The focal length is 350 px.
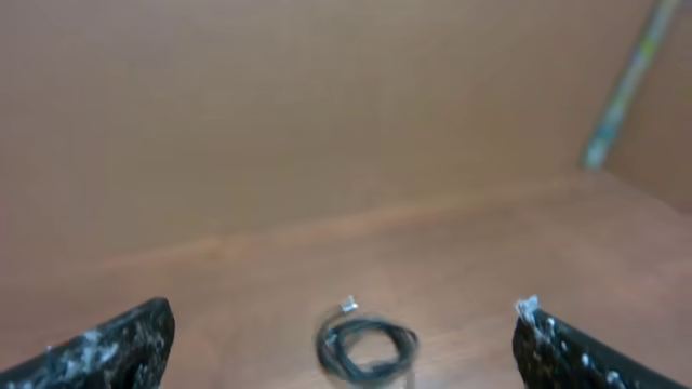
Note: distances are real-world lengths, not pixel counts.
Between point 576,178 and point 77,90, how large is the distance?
1.208 meters

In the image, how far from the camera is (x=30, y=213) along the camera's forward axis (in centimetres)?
65.1

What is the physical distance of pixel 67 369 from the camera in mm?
60

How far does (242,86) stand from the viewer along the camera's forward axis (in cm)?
64.6

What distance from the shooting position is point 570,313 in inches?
25.02

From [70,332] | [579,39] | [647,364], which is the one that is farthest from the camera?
[579,39]

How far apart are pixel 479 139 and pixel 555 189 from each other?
0.283 metres

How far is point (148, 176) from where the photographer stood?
0.680 m

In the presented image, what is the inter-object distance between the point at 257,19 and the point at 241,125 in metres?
0.194

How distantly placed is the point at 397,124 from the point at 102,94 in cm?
56.3

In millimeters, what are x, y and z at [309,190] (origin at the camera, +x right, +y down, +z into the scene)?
(-85, -11, 815)

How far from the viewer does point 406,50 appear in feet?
2.305

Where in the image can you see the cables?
(368, 348)

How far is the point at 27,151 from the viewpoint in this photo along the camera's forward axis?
0.593m

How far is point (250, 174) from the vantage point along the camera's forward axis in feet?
2.448

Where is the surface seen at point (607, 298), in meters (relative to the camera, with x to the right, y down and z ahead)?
(0.498, 0.198, 0.664)

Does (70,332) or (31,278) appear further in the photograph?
(31,278)

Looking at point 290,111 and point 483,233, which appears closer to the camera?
point 290,111
